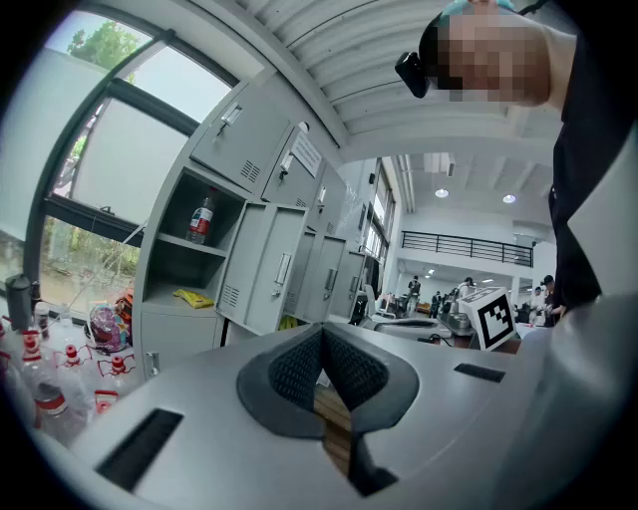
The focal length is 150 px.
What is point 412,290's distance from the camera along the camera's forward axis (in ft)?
15.750

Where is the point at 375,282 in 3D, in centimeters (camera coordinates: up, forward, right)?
(-51.4, 255.5, 98.6)

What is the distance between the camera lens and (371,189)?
9.208 feet

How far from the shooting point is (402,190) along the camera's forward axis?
535.1 centimetres

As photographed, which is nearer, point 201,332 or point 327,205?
point 201,332

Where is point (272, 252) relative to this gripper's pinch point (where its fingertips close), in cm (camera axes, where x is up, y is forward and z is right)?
(5.7, 35.7, -15.8)

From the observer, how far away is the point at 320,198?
0.840 metres

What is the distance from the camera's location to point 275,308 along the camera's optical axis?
425mm

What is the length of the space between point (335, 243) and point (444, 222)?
22.823ft

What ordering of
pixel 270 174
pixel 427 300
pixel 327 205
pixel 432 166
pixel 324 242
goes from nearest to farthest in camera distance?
pixel 270 174
pixel 324 242
pixel 327 205
pixel 432 166
pixel 427 300

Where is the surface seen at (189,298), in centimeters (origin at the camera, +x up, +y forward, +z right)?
(-15.6, 41.8, -45.1)

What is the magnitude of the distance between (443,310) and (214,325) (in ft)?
2.198

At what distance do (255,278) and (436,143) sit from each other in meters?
1.922

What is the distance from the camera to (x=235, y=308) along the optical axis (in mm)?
456

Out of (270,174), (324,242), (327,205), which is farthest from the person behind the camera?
(327,205)

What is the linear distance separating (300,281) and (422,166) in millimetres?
5964

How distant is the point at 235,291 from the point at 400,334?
1.628 ft

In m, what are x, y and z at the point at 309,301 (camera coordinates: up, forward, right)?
(-0.224, 0.683, -0.048)

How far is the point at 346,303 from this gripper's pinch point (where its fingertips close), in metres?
0.880

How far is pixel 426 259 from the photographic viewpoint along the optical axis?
546.1cm

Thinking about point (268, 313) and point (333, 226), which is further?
point (333, 226)

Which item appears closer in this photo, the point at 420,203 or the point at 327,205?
the point at 327,205

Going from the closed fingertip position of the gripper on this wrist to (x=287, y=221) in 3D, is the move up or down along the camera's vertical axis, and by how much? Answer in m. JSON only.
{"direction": "up", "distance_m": 0.157}

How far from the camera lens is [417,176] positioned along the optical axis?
4.751 meters

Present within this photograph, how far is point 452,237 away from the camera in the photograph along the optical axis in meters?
5.047

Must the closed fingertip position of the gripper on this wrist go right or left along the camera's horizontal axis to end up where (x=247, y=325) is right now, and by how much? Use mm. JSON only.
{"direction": "left", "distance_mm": 239}

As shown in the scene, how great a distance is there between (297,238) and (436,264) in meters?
6.824
